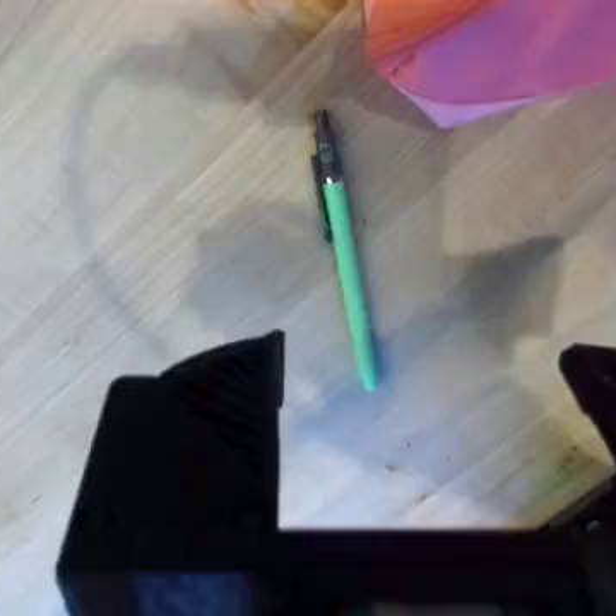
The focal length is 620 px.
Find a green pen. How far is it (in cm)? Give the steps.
Position in the image: (344, 264)
Edge pixels: (317, 112), (370, 391)
Apparent size = sqrt((370 - 317)^2 + (391 - 112)^2) = 284 px
True size: about 14.5 cm
Distance = focal length * true size / apparent size = 620 * 14.5 / 284 = 31.7 cm
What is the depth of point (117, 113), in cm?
30.2
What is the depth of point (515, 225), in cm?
31.5
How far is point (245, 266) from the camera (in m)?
0.323
